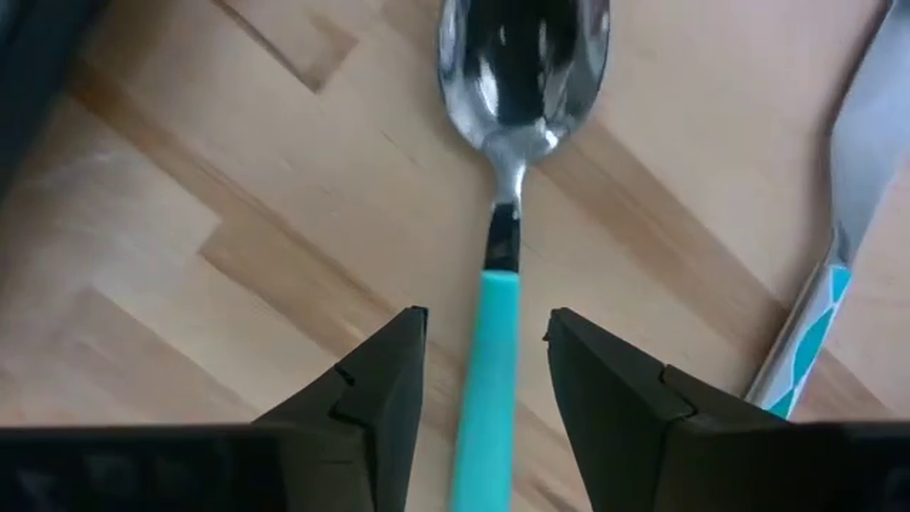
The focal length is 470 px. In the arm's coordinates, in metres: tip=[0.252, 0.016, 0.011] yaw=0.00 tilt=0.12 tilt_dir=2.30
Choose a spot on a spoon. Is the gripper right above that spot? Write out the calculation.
Spoon: at (519, 100)
Where the gripper would land: (498, 304)
Offset right in the image: about 0.004 m
Offset up in the image: about 0.054 m
Image right, in the arm's axes = (cos(yaw), sin(yaw)) = (cos(0.00), sin(0.00)) = (1.000, 0.000)
Image up, in the arm's axes = (-sin(yaw), cos(yaw)) = (0.000, 1.000)
Move = offset right * image right + offset up * image up = 0.004 * (1.000, 0.000) + 0.054 * (0.000, 1.000) = (0.004, 0.054) m
Goal = tip + move = (0.252, 0.016) + (0.004, 0.054) = (0.256, 0.070) m
Length of the move = sqrt(0.004^2 + 0.054^2) = 0.054 m
Lined up (within 0.02 m)? 0.054 >= 0.02, so no
